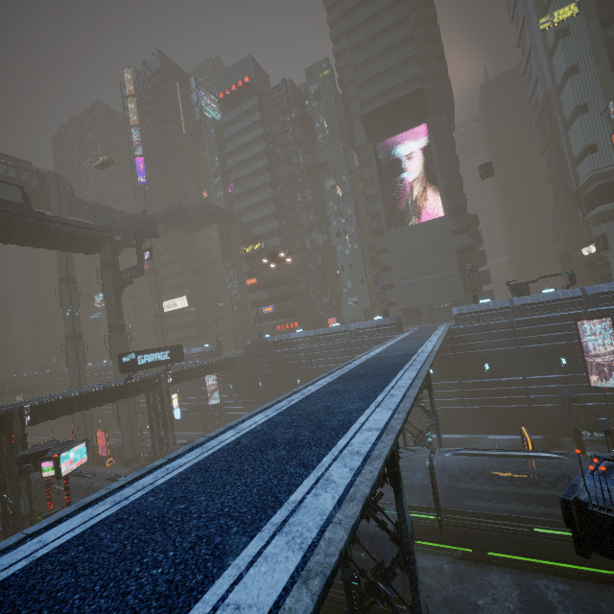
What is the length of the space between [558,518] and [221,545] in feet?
74.6

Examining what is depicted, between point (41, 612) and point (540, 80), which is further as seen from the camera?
point (540, 80)

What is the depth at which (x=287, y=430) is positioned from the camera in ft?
24.8

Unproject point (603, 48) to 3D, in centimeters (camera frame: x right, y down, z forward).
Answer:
(3956, -3445, 4091)

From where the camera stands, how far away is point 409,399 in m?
8.41

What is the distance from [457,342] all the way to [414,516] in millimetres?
19950

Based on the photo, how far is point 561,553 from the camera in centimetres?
1652

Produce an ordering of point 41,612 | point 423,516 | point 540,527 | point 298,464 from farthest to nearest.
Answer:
point 423,516, point 540,527, point 298,464, point 41,612

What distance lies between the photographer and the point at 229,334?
3039 inches

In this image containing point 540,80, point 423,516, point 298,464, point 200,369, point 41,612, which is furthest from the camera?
point 540,80

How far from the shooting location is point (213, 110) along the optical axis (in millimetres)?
76875

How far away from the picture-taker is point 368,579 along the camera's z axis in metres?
11.4

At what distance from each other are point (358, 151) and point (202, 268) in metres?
42.7

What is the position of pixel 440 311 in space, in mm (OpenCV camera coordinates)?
(19781, 638, 45375)

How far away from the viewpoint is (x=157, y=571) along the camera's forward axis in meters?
3.43

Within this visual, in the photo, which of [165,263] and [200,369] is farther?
[165,263]

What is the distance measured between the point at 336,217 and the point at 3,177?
49863mm

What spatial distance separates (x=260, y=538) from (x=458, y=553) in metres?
22.5

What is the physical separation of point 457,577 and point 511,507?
513 centimetres

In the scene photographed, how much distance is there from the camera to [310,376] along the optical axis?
42656 mm

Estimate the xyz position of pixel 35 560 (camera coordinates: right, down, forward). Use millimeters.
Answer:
(-3511, 3287, 3977)

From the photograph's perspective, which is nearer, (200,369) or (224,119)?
(200,369)

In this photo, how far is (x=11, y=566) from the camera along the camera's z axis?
3938mm
